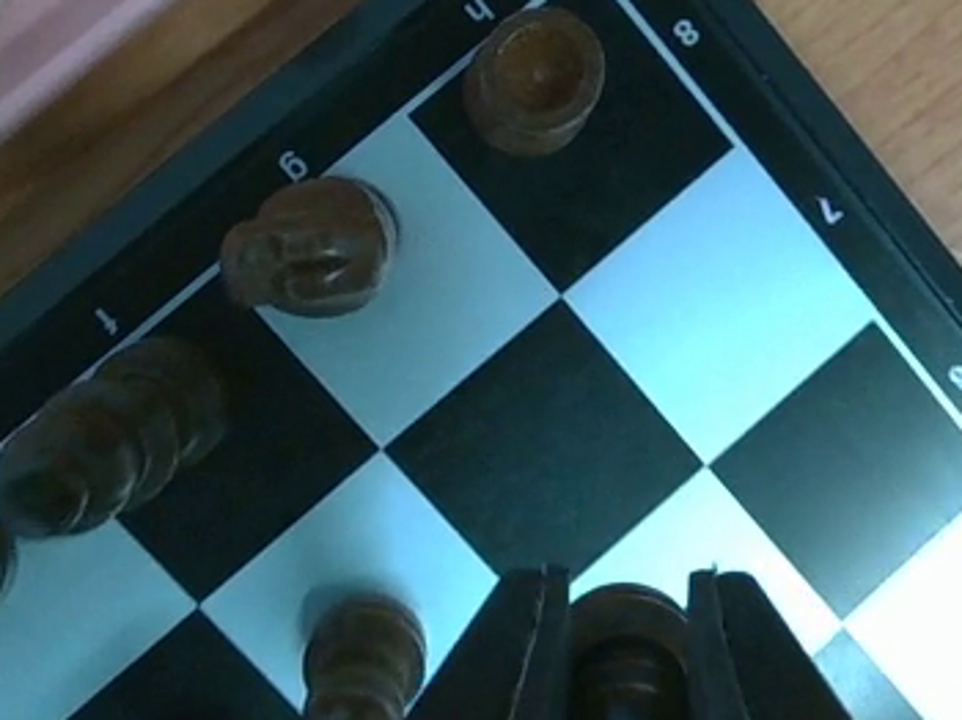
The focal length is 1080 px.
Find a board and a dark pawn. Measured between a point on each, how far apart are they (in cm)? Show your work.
Board: pixel (669, 347), depth: about 14.8 cm
Dark pawn: pixel (534, 81), depth: about 11.5 cm
Gap in the image plane: about 3.5 cm
Depth gap = 14.8 - 11.5 = 3.3 cm
Straight-line distance = sqrt(gap in the image plane^2 + depth gap^2) = sqrt(3.5^2 + 3.3^2) = 4.8 cm
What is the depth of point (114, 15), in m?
0.137
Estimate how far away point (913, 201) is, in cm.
16.9
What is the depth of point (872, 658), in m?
0.155
